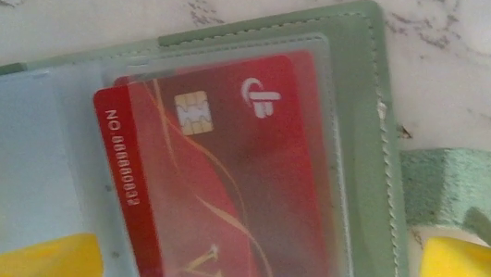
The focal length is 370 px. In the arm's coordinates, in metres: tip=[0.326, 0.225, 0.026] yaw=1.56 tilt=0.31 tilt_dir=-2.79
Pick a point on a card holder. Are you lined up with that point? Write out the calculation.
Card holder: pixel (375, 100)
Spot straight below the gripper: (263, 241)
Offset right in the image ≈ 0.030 m
Offset up in the image ≈ 0.038 m
Image right, in the arm's axes = (cos(yaw), sin(yaw)) = (cos(1.56), sin(1.56)) = (0.011, 1.000)
Image up, in the arm's axes = (-sin(yaw), cos(yaw)) = (-1.000, 0.011)
Move = offset right * image right + offset up * image up = 0.030 * (0.011, 1.000) + 0.038 * (-1.000, 0.011) = (-0.038, 0.030) m
New position = tip + move = (0.326, 0.225) + (-0.038, 0.030) = (0.288, 0.255) m
Distance to move = sqrt((-0.038)^2 + 0.030^2) = 0.048 m
Lined up (within 0.02 m)? 0.048 >= 0.02, so no
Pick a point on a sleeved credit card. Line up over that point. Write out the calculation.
Sleeved credit card: pixel (231, 157)
Spot straight below the gripper: (263, 241)
Offset right in the image ≈ -0.008 m
Offset up in the image ≈ 0.024 m
Image right, in the arm's axes = (cos(yaw), sin(yaw)) = (cos(1.56), sin(1.56)) = (0.011, 1.000)
Image up, in the arm's axes = (-sin(yaw), cos(yaw)) = (-1.000, 0.011)
Move = offset right * image right + offset up * image up = -0.008 * (0.011, 1.000) + 0.024 * (-1.000, 0.011) = (-0.024, -0.008) m
New position = tip + move = (0.326, 0.225) + (-0.024, -0.008) = (0.302, 0.217) m
Distance to move = sqrt((-0.024)^2 + (-0.008)^2) = 0.025 m
Lined up already (within 0.02 m)? 0.025 >= 0.02, so no
